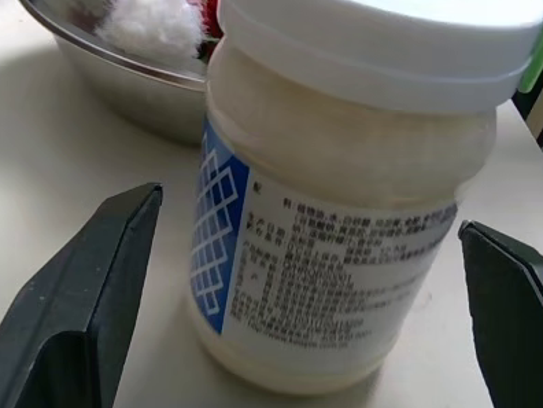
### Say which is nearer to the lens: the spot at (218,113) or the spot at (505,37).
spot at (505,37)

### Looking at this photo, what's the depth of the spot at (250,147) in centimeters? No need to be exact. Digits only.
11

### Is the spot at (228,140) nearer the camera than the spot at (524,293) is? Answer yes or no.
No.

